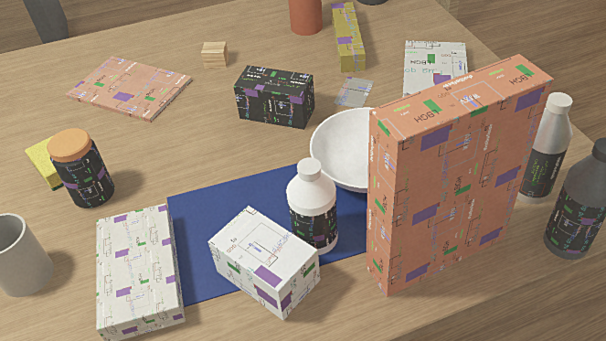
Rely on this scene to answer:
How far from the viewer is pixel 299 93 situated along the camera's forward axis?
2.989 ft

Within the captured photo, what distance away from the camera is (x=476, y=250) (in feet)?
2.472

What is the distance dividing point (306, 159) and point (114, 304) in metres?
0.299

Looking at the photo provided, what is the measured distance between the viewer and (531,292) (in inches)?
61.46

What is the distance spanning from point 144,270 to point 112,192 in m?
0.197

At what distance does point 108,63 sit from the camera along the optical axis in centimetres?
112.3

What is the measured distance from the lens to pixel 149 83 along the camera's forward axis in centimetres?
106.7

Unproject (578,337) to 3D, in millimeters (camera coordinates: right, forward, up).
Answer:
(741, 1457, -450)

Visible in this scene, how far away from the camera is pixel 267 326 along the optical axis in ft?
2.319

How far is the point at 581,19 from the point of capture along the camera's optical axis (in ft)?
8.237

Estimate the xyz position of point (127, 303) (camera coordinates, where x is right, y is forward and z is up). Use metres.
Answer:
(-0.218, 0.698, -0.166)

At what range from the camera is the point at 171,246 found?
0.755m

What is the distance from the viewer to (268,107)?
94.8cm

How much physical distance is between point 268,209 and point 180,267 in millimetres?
152

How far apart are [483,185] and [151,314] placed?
433 millimetres

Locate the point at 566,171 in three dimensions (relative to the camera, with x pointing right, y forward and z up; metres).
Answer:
(0.417, 0.850, -0.001)

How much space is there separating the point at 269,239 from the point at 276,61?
1.655ft
